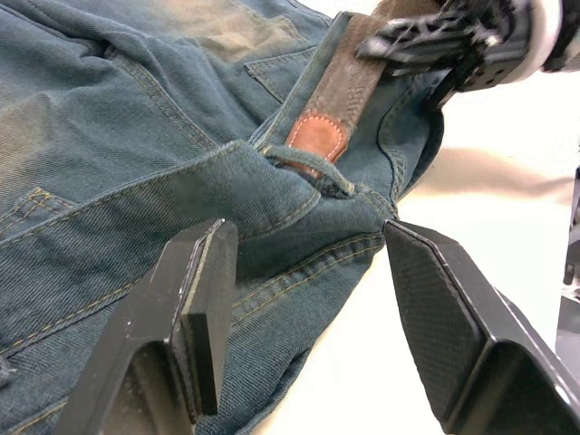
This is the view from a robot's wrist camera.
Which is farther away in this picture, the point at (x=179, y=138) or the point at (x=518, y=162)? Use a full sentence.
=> Of the point at (x=179, y=138) and the point at (x=518, y=162), the one with the larger depth is the point at (x=518, y=162).
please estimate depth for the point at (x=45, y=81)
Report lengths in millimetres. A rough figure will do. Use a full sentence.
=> The point at (x=45, y=81) sits 220 millimeters from the camera.
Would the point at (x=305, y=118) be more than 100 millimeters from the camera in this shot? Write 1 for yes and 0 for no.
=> 1
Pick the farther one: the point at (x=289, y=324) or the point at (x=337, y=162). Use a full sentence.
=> Seen from the camera, of the point at (x=289, y=324) and the point at (x=337, y=162) the further one is the point at (x=337, y=162).
